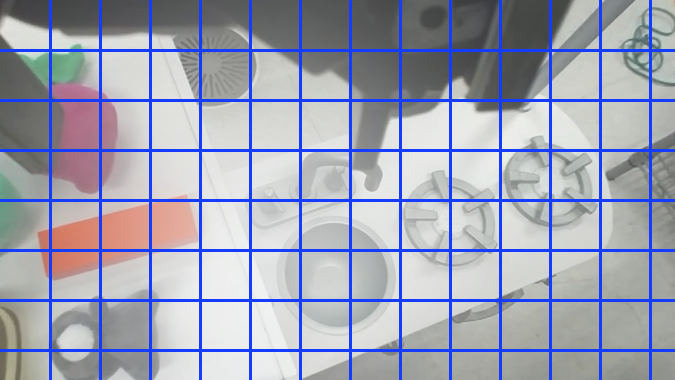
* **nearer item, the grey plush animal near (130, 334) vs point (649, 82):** grey plush animal near (130, 334)
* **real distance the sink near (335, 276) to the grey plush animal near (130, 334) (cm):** 49.0
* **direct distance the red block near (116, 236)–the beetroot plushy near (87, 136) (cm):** 6.2
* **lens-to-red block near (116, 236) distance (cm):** 31.7
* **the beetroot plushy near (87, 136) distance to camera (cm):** 30.9
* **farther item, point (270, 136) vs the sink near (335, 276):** point (270, 136)
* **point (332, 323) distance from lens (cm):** 70.4
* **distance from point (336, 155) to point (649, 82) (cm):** 123.1
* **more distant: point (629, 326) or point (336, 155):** point (629, 326)
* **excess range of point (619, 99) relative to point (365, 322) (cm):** 75.0
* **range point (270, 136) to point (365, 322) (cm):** 65.7
